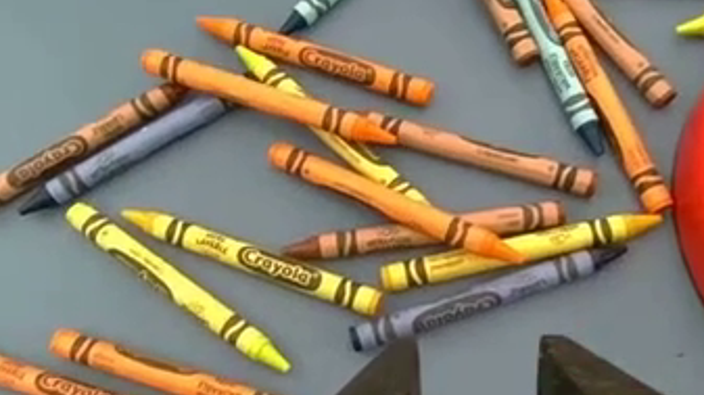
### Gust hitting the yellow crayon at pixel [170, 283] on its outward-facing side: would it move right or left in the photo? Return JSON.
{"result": "right"}

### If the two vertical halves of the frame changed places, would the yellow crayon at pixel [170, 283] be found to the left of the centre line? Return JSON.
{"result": "no"}

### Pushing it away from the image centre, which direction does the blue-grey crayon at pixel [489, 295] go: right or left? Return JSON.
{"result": "right"}

